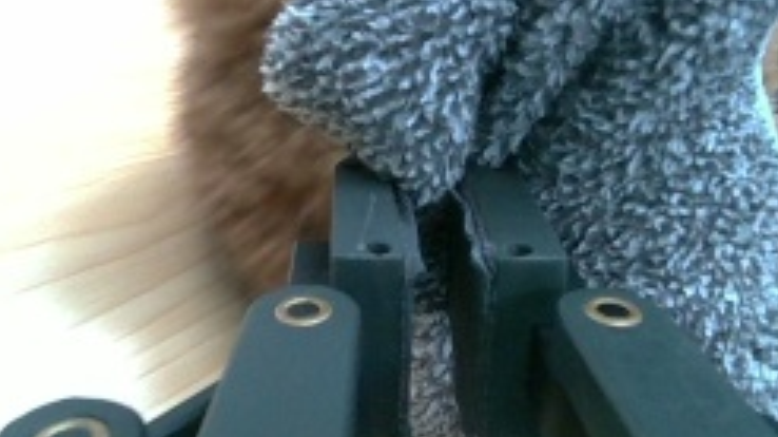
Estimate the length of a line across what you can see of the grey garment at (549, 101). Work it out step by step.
True size ≈ 7.6 cm
Endpoints: (263, 70), (769, 126)
Size in the image = √((769 - 263)² + (126 - 70)²) = 509 px
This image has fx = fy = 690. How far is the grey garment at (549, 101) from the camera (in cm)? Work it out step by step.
Distance from the camera = focal length · true size / size in the image = 690 · 7.6 / 509 = 10.3 cm
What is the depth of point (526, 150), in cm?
11.1
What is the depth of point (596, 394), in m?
0.07
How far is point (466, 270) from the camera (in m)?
0.09
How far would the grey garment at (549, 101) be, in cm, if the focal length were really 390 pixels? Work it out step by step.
Distance from the camera = focal length · true size / size in the image = 390 · 7.6 / 509 = 5.8 cm
